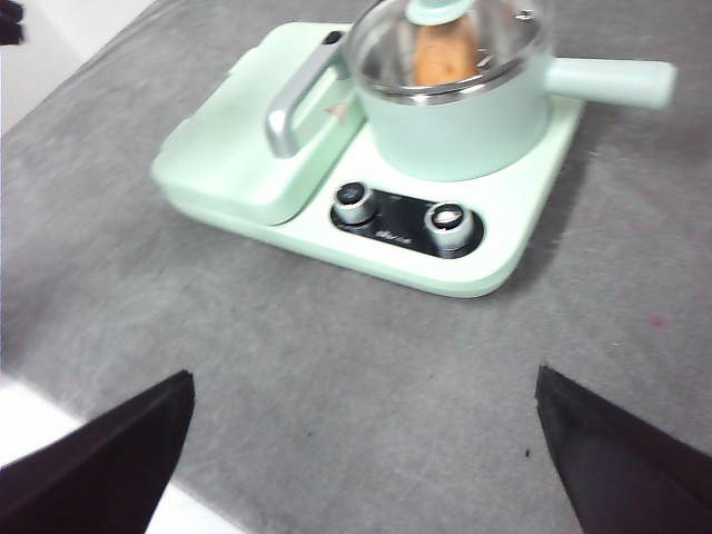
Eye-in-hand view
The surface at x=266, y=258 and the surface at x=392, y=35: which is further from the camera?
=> the surface at x=266, y=258
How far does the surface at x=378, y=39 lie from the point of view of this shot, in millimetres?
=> 417 millimetres
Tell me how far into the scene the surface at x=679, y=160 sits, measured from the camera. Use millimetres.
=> 433 millimetres
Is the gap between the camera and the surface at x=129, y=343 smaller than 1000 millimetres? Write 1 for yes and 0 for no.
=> 1
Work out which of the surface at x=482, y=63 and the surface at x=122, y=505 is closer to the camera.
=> the surface at x=122, y=505
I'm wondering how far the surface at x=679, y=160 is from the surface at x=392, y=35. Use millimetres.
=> 268 millimetres
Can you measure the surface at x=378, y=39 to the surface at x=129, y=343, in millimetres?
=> 355 millimetres
